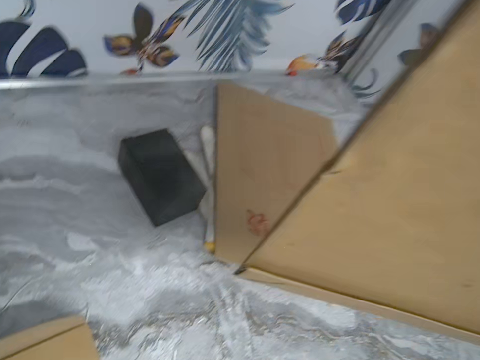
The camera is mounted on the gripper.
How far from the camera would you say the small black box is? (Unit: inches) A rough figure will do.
17
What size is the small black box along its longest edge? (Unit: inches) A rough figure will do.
5
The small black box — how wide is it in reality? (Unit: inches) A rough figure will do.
3
